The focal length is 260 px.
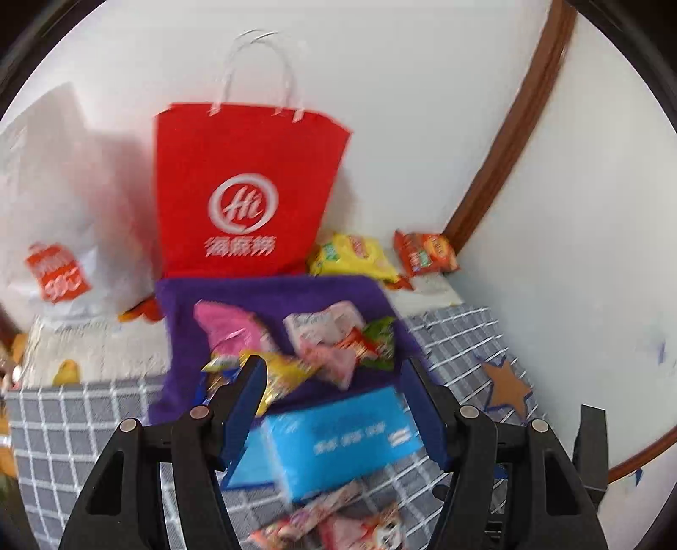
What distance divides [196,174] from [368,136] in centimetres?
30.1

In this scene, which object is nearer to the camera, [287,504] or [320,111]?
[287,504]

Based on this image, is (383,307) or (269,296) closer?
(269,296)

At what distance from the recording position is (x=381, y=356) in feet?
1.171

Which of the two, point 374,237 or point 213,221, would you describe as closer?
point 213,221

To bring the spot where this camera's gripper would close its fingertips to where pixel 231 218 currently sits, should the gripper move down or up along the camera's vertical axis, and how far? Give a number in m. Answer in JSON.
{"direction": "up", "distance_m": 0.132}

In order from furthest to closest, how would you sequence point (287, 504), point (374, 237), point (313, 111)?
point (374, 237) → point (313, 111) → point (287, 504)

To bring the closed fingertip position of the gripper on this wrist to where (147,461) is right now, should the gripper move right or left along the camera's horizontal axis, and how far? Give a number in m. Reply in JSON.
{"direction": "left", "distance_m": 0.056}

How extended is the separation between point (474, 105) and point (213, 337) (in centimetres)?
64.5

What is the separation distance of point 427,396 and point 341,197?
0.455 meters

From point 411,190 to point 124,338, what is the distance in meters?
0.613

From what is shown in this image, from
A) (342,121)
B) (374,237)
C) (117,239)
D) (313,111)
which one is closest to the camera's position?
(117,239)

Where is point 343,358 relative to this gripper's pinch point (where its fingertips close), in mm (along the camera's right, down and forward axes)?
(13, 47, 192)

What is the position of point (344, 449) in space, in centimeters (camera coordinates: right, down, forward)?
(1.0, 15.0, 22.0)

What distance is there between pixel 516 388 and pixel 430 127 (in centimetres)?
55.1

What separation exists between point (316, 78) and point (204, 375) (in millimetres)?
412

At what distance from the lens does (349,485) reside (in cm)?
20.1

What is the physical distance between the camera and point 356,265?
0.482 meters

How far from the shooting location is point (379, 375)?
36.0 cm

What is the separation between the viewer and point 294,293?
16.17 inches

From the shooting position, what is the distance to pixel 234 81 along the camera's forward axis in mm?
241

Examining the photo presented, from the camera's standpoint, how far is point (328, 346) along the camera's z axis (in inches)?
13.09

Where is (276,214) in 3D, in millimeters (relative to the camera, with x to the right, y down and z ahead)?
(-76, -105, 331)

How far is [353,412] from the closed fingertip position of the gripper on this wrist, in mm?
151

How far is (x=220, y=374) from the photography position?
0.801ft

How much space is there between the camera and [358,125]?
1.217 ft

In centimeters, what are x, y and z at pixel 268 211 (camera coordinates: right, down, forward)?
(-8.5, -10.8, 32.2)
